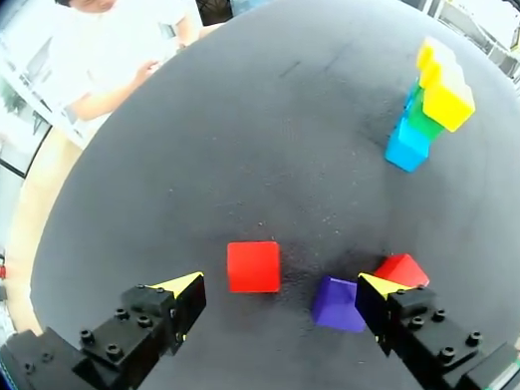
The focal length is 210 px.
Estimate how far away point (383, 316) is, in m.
0.070
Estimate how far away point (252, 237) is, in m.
0.151
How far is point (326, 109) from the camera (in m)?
0.188
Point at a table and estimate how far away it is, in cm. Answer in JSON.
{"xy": [250, 106], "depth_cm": 19.0}
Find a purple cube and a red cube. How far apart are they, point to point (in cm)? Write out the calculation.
Purple cube: at (337, 303), depth ≈ 11.0 cm
Red cube: at (254, 265), depth ≈ 11.7 cm
Offset across the image ≈ 5.4 cm
Depth offset = 11.7 − 11.0 = 0.7 cm
Distance = √(offset across the image² + depth offset²) = √(5.4² + 0.7²) = 5.4 cm
